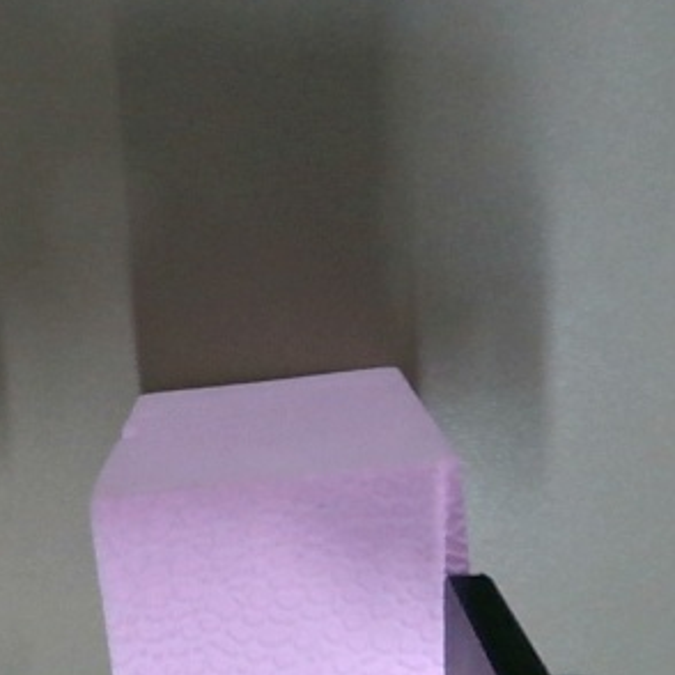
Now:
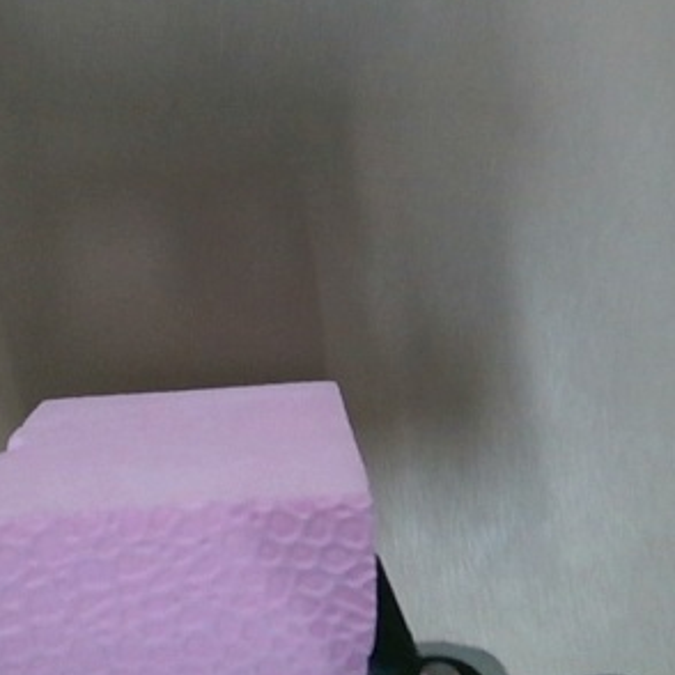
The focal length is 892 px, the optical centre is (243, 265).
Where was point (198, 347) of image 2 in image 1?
[223, 66]
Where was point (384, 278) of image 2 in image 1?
[413, 25]
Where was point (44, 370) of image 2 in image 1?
[70, 68]
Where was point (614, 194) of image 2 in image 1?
out of view
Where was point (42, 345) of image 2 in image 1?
[71, 42]
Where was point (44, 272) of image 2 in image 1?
out of view
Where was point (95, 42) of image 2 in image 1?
out of view
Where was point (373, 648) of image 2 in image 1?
on the gripper
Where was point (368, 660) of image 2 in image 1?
on the gripper
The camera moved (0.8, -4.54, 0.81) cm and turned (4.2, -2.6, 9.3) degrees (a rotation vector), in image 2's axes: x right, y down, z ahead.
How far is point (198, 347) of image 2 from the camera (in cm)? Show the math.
Same point in image 1: (223, 66)
Lens distortion: small
Corrected for the turn = (223, 66) rotated by (-4.2, 2.6, -9.3) degrees = (237, 136)
Parallax in y = 136 - 347 = -211 px
Pixels from centre = 136 - 265 = -129 px
Depth = (focal length * move down - pixels from centre * move ahead) / parallax = (892 * (-4.54) - (-129) * 0.81) / (-211) = (-4049.68 - (-104.49)) / (-211) = -3945.19 / (-211) = 18.7 cm
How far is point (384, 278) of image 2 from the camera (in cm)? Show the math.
Same point in image 1: (413, 25)
Lens distortion: small
Corrected for the turn = (413, 25) rotated by (-4.2, 2.6, -9.3) degrees = (416, 65)
Parallax in y = 65 - 278 = -213 px
Pixels from centre = 65 - 265 = -200 px
Depth = (focal length * move down - pixels from centre * move ahead) / parallax = (892 * (-4.54) - (-200) * 0.81) / (-213) = (-4049.68 - (-162)) / (-213) = -3887.68 / (-213) = 18.3 cm
